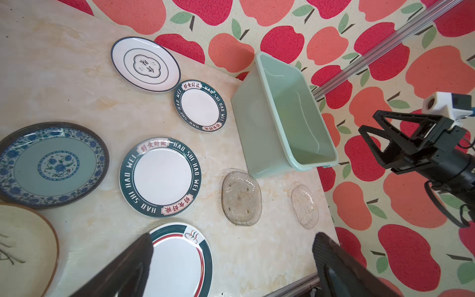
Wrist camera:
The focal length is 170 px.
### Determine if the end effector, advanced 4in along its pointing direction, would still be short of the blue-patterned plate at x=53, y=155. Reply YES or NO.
YES.

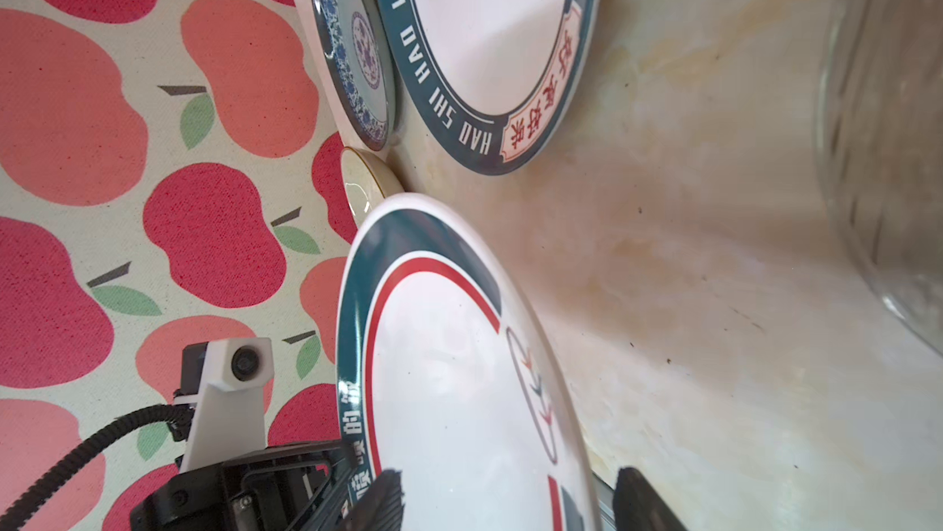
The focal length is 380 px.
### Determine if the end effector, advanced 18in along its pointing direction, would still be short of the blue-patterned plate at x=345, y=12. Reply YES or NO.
NO.

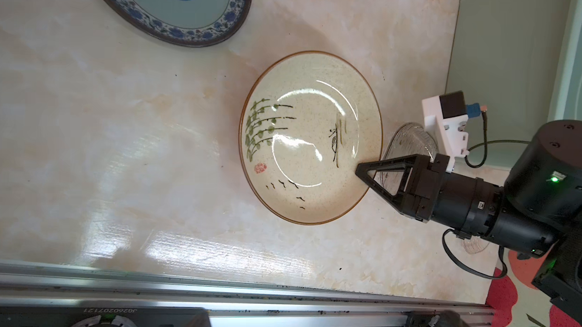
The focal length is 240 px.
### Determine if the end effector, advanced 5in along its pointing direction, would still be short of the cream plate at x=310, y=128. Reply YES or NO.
YES.

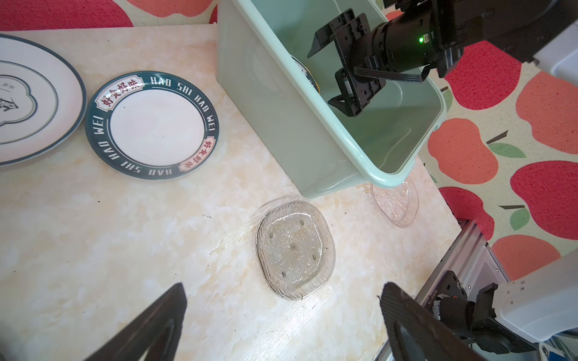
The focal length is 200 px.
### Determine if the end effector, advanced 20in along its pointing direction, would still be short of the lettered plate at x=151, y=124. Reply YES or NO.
NO.

